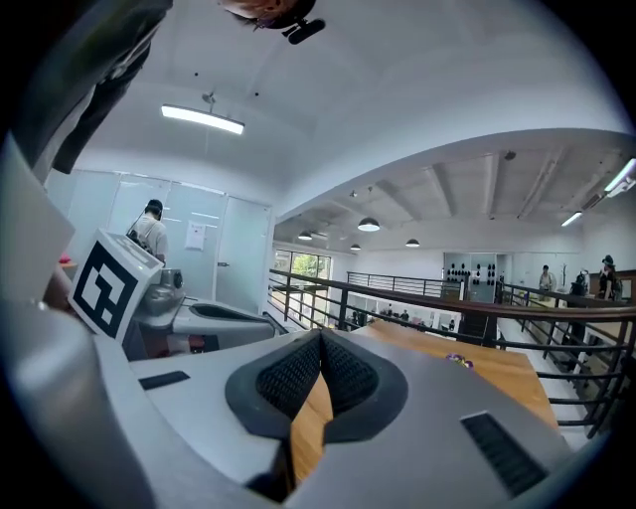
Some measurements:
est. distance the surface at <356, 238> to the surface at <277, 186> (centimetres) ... 426.1
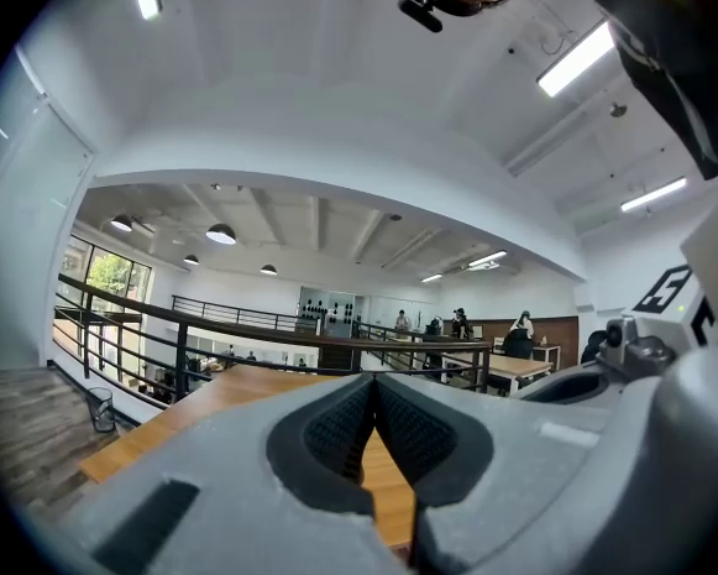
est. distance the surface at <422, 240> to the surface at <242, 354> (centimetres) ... 608.0
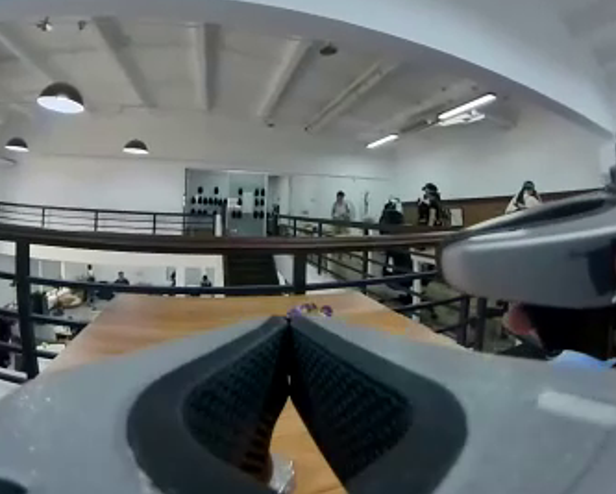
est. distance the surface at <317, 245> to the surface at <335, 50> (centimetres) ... 248.6
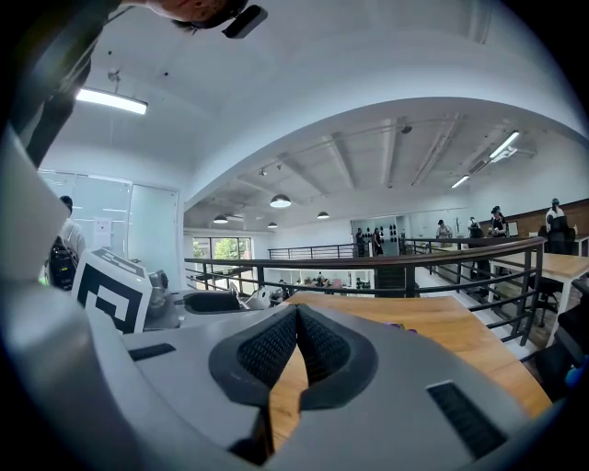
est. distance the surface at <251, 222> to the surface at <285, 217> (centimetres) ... 153.3
